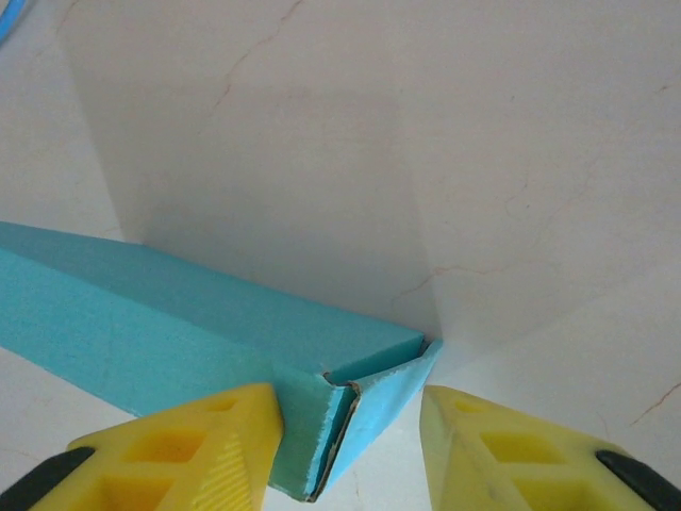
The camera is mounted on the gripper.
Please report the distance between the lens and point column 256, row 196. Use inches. 9.6 inches
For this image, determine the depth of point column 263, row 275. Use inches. 9.6 inches
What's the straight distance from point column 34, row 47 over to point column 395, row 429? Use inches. 14.9 inches
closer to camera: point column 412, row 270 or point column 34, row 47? point column 412, row 270
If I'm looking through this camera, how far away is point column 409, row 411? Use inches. 8.4 inches
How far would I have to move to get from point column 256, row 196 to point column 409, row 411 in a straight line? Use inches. 5.7 inches
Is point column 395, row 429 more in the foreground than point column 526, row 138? nope
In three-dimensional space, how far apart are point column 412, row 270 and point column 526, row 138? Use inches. 3.2 inches
